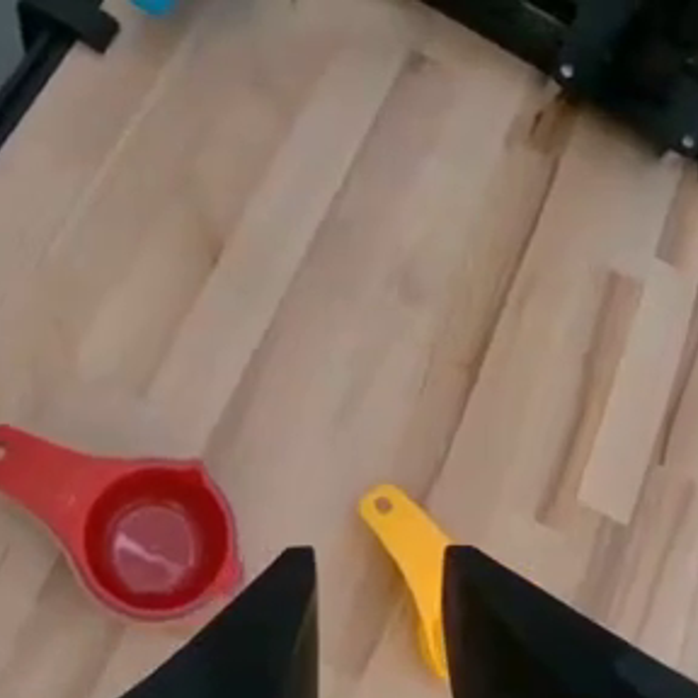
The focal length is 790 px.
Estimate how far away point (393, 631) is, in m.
0.470
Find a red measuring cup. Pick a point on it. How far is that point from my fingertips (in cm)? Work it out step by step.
Where the fingertips would meet: at (386, 574), depth ≈ 10.9 cm
Red measuring cup: at (139, 519), depth ≈ 42.7 cm
Forward = object depth − fingertip depth = 42.7 − 10.9 = 31.8 cm
Right of the fingertips ≈ -10.3 cm
Down from the fingertips ≈ 2.4 cm
Total distance = √(forward² + right² + down²) = √(31.8² + (-10.3)² + 2.4²) = 33.5 cm
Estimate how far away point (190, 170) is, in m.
0.512
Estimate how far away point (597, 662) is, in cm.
7.2
